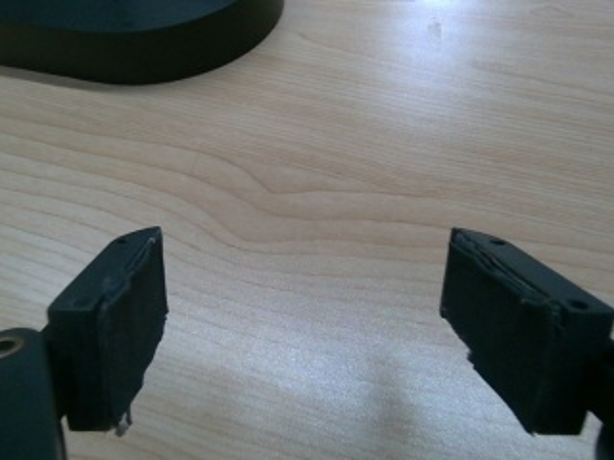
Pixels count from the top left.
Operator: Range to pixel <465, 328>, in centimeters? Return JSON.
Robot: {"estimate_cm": 9.4}
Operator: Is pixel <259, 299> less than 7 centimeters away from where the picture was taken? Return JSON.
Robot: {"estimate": false}
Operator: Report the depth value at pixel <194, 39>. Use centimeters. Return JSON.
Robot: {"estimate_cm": 19.6}
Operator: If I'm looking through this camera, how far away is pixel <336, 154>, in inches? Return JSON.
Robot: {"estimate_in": 7.3}
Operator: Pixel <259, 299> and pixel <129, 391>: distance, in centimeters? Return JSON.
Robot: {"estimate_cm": 7.7}
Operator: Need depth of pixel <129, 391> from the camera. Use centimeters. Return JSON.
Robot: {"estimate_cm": 7.2}
